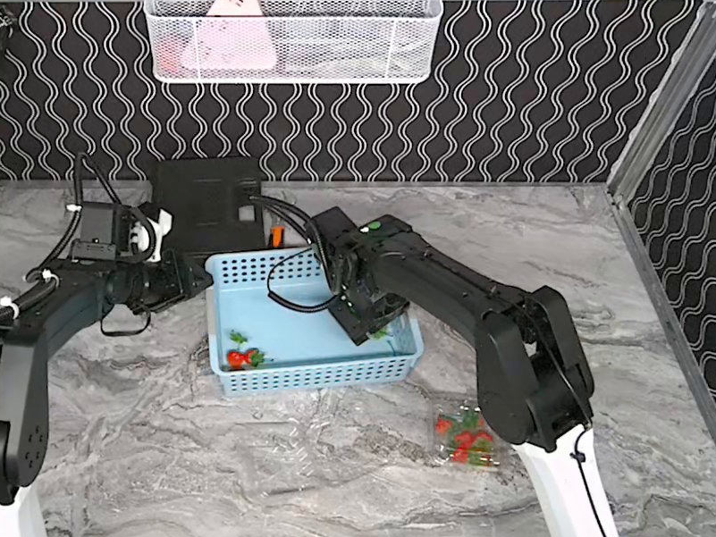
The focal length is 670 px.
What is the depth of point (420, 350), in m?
0.916
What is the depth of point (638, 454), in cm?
90.7
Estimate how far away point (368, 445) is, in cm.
91.7
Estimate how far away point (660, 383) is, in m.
0.977
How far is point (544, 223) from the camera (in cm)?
117.1
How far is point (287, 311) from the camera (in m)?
0.904
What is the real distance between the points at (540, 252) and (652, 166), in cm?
27.2
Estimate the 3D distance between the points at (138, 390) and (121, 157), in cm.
46.4
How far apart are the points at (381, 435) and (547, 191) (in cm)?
59.7
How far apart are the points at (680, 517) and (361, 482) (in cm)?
40.9
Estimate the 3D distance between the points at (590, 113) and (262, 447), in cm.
79.3
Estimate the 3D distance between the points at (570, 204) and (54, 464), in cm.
96.4
